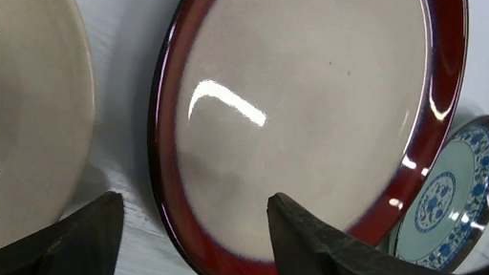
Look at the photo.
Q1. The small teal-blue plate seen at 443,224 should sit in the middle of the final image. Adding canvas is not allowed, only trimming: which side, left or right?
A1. Left

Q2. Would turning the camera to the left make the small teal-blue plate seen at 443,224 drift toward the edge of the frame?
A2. Yes

